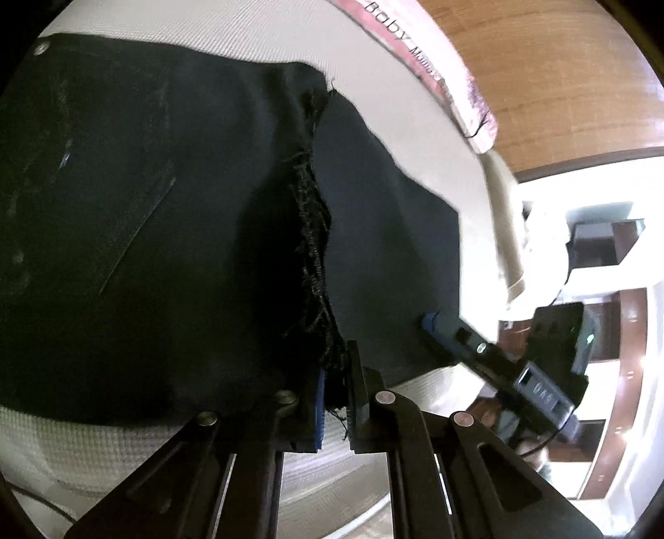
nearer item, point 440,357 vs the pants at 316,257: the pants at 316,257
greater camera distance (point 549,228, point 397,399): point 549,228
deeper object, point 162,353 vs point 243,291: point 243,291
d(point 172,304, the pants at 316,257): 8cm
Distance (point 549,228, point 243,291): 142cm
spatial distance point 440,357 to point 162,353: 24cm
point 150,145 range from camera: 9cm
